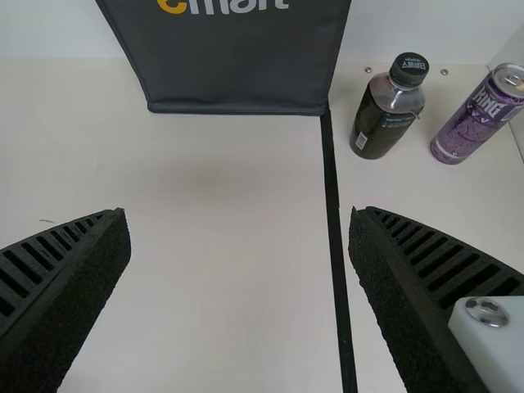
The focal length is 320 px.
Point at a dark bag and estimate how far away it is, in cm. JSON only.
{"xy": [230, 70], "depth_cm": 46.9}
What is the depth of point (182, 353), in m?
0.391
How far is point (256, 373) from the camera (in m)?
0.382
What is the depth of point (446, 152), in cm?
48.5
